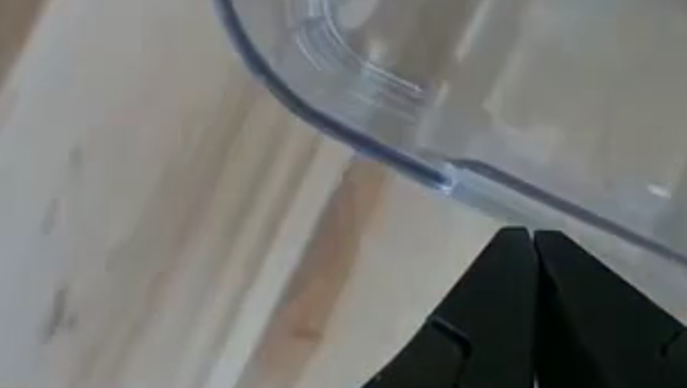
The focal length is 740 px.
Distance of pixel (496, 21) from the lens?
1: 96 millimeters
2: 210 millimeters
3: 43 millimeters
Answer: 2
depth of pixel (119, 297)
1: 370 millimeters
2: 221 millimeters
Answer: 2
Is pixel (30, 23) more than 100 millimeters from where the picture was taken?
1: No
2: Yes
Answer: 2
